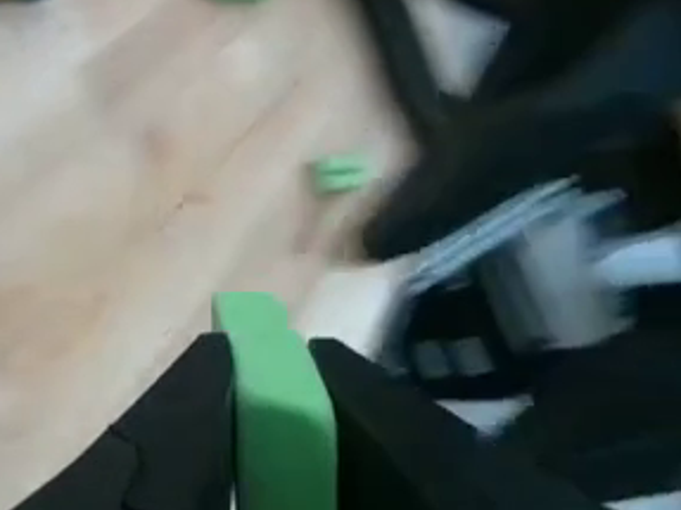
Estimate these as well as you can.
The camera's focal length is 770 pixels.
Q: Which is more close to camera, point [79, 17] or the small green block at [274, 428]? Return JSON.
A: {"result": "small green block at [274, 428]"}
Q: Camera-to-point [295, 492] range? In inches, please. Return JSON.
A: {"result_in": 3.4}
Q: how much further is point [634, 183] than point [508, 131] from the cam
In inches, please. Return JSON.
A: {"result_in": 2.4}
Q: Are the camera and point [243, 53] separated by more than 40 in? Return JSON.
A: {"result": false}
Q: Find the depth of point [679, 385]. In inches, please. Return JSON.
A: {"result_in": 6.2}
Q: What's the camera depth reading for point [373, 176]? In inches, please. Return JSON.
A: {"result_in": 23.2}
